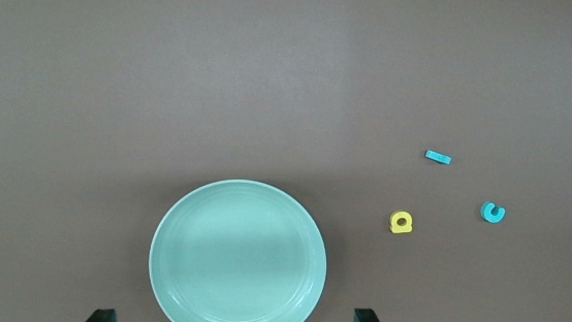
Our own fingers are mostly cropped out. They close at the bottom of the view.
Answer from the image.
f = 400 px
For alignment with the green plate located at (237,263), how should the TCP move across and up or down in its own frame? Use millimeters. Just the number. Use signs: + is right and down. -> -17, 77
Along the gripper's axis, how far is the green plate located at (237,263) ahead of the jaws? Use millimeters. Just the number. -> 295
